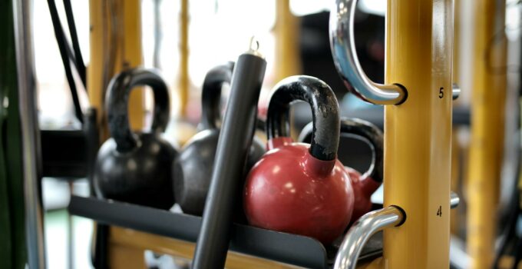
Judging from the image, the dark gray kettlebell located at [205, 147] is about 1 foot long.
